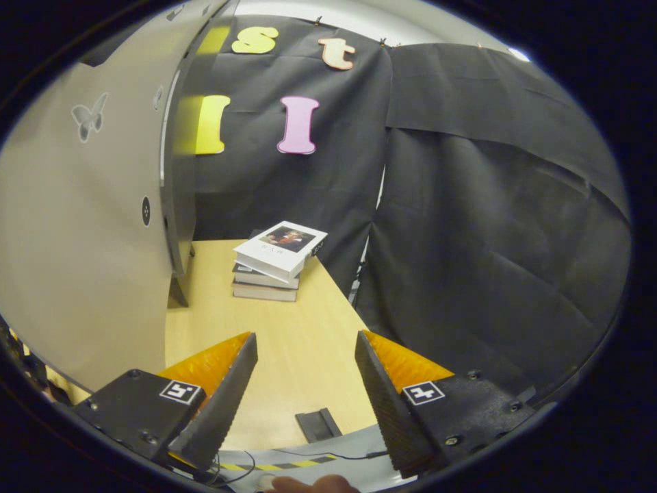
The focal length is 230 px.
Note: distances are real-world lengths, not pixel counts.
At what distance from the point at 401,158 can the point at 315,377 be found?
99.5 cm

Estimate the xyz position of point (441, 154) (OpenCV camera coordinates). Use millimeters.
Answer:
(477, -429, 757)

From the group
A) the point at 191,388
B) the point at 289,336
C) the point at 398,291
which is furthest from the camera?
the point at 398,291

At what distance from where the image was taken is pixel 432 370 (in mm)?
88

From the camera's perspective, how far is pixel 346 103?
0.802m

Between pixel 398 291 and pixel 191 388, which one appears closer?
pixel 191 388

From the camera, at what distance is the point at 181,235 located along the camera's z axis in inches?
15.15

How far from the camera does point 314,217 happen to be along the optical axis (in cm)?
100.8

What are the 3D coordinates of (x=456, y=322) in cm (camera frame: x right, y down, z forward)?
(58.4, 37.2, 81.4)

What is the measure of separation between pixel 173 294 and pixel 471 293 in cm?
104.7

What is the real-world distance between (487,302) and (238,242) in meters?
1.027

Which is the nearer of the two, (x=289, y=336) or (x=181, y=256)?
(x=181, y=256)

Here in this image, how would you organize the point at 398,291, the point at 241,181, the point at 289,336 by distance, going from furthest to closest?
the point at 398,291 → the point at 241,181 → the point at 289,336

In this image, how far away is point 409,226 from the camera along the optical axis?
964 mm

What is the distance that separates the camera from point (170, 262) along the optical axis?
0.349m

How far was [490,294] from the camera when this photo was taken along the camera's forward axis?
697mm

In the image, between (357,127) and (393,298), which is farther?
(393,298)

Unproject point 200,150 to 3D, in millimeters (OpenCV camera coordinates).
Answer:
(-447, -399, 630)

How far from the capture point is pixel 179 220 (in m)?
0.376

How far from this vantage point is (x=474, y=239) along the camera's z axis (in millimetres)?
734

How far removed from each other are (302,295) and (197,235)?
560mm

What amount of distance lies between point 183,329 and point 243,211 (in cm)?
60.1

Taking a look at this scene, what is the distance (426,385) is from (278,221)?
3.065ft
